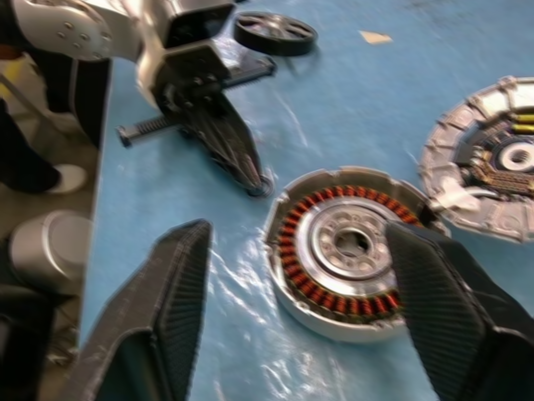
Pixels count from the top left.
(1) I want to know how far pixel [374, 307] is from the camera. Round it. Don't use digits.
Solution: Sixteen centimetres
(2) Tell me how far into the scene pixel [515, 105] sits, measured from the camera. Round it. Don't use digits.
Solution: Seventeen centimetres
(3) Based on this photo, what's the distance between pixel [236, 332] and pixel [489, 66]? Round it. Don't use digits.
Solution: Thirty-two centimetres
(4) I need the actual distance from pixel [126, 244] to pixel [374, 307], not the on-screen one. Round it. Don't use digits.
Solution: Seventeen centimetres
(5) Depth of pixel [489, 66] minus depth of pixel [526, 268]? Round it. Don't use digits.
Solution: Twelve centimetres
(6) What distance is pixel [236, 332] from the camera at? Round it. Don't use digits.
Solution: Nineteen centimetres
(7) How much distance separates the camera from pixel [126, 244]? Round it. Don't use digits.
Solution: Twenty-three centimetres
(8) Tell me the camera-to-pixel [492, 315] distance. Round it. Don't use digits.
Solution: Six centimetres
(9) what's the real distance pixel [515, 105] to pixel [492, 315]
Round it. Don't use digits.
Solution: Sixteen centimetres
